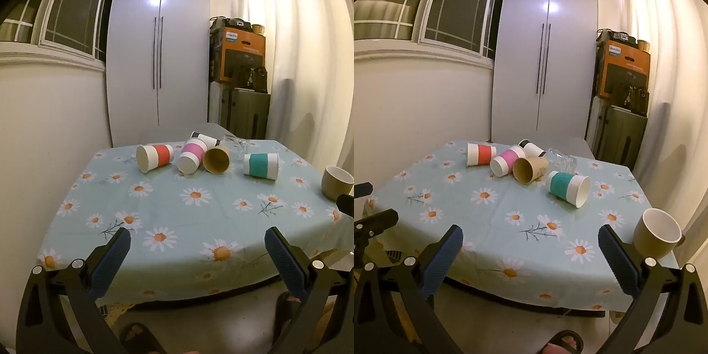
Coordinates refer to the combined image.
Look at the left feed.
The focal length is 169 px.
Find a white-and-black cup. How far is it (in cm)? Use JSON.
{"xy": [205, 139], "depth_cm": 51.2}
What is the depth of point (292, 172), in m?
0.474
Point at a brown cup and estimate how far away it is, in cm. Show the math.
Position in the image: (216, 162)
Opposite edges: (216, 146), (216, 174)
Size in pixels = 174 - 146 = 28 px
Actual size ≈ 7.2 cm
Distance = focal length · actual size / size in pixels = 169 · 7.2 / 28 = 43.5 cm
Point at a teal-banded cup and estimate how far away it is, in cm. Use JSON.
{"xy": [261, 166], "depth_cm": 40.2}
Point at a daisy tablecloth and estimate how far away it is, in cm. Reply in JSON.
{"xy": [197, 218], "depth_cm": 30.7}
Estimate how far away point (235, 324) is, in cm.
41.7
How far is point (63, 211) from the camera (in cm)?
28.8
